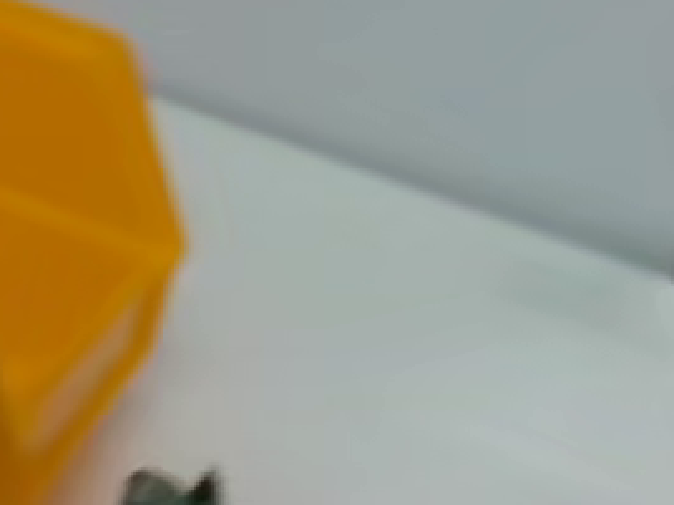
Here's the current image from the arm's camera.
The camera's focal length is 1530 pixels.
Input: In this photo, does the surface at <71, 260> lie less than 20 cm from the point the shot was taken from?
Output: Nope.
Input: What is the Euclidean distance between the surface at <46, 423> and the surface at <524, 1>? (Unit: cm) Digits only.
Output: 43.2
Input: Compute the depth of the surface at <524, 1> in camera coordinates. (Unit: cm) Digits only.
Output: 74.7
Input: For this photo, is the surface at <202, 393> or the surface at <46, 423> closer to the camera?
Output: surface at <46, 423>
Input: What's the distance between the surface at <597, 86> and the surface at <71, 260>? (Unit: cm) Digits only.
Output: 36.1
